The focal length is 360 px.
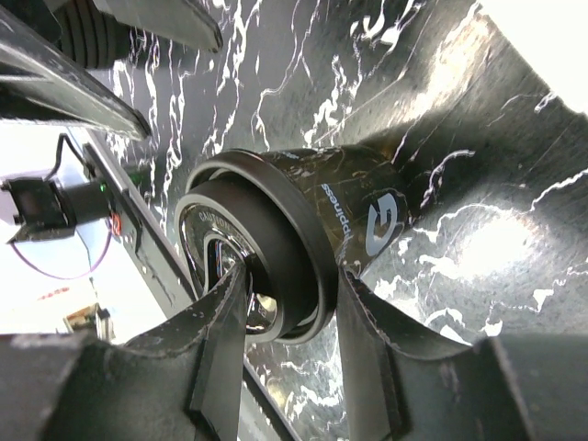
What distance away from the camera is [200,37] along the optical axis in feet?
0.529

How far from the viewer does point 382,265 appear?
9.11 inches

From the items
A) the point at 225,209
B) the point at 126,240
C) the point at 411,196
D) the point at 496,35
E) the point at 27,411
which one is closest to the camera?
the point at 27,411

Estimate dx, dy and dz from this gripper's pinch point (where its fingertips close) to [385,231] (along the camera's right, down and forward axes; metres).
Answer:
(0.044, -0.016, 0.023)

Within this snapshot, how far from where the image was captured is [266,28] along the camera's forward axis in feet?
0.785

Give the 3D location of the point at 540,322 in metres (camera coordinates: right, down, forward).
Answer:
(0.118, 0.048, 0.173)

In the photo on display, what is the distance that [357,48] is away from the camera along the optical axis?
0.197 meters

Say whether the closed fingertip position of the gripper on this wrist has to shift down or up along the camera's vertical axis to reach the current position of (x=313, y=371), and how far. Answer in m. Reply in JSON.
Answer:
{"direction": "down", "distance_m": 0.115}

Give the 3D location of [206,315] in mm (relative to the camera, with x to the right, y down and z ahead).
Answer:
(-23, 23, 92)

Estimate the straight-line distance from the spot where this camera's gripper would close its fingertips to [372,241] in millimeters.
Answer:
40

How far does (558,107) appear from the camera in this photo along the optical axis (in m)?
0.143

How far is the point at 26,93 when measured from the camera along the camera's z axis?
0.147 meters

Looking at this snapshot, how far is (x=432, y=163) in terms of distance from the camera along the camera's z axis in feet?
0.614

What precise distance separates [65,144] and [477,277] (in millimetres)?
754

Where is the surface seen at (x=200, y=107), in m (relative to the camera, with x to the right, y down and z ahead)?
(-0.088, -0.106, 0.326)

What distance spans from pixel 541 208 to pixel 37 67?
0.678ft

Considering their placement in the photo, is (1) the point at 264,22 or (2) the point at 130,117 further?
(1) the point at 264,22

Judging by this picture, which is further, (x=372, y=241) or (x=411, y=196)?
(x=411, y=196)

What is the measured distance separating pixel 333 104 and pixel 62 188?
1.583 ft

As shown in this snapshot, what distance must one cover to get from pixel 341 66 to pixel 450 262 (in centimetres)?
12.7

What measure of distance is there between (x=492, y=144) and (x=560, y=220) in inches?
1.71

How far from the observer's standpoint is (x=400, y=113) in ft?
0.628

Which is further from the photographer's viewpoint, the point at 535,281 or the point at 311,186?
the point at 535,281

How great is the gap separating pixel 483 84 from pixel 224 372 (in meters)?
0.158

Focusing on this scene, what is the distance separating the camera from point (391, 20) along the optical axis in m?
0.179

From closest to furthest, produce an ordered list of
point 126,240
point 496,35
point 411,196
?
point 496,35
point 411,196
point 126,240

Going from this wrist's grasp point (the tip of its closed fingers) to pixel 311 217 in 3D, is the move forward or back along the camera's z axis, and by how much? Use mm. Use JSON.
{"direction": "back", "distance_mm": 23}
